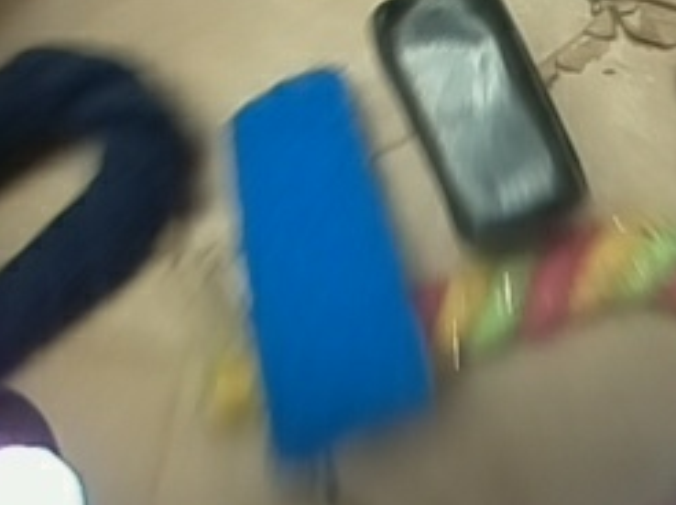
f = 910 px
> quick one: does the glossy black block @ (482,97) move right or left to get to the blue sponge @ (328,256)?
Left
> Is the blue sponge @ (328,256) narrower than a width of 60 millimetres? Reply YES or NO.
YES
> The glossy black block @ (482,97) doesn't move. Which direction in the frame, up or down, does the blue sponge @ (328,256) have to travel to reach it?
Up
